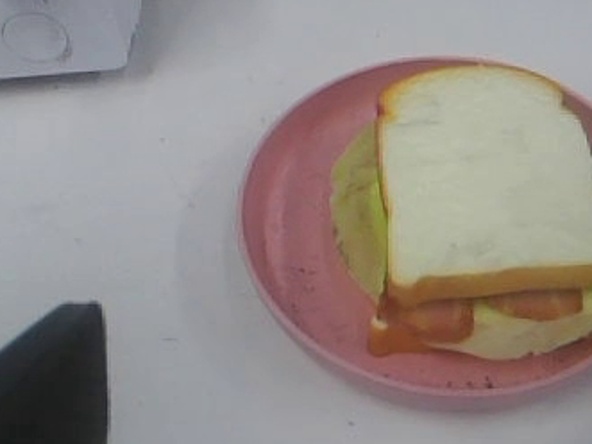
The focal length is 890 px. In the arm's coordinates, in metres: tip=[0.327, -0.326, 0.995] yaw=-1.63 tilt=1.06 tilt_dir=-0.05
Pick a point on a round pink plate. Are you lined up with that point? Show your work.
Round pink plate: pixel (296, 221)
Where the gripper would land, going straight down: below the picture
Error right in the picture ≈ -0.031 m
Error up in the picture ≈ 0.214 m
Picture right, in the arm's axes = (cos(yaw), sin(yaw)) = (cos(-1.63), sin(-1.63)) = (-0.059, -0.998)
Picture up, in the arm's axes = (-sin(yaw), cos(yaw)) = (0.998, -0.059)
Move = error right × picture right + error up × picture up = -0.031 × (-0.059, -0.998) + 0.214 × (0.998, -0.059) = (0.215, 0.018) m
Goal = tip + move = (0.327, -0.326) + (0.215, 0.018) = (0.542, -0.308) m
Distance to move = √(0.215² + 0.018²) = 0.216 m
Lined up (within 0.02 m)? 0.216 ≥ 0.02, so no
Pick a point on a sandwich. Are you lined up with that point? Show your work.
Sandwich: pixel (496, 183)
Where the gripper would land, going straight down: below the picture
Error right in the picture ≈ 0.066 m
Error up in the picture ≈ 0.197 m
Picture right, in the arm's axes = (cos(yaw), sin(yaw)) = (cos(-1.63), sin(-1.63)) = (-0.059, -0.998)
Picture up, in the arm's axes = (-sin(yaw), cos(yaw)) = (0.998, -0.059)
Move = error right × picture right + error up × picture up = 0.066 × (-0.059, -0.998) + 0.197 × (0.998, -0.059) = (0.193, -0.077) m
Goal = tip + move = (0.327, -0.326) + (0.193, -0.077) = (0.520, -0.403) m
Distance to move = √(0.193² + (-0.077)²) = 0.208 m
Lined up (within 0.02 m)? 0.208 ≥ 0.02, so no
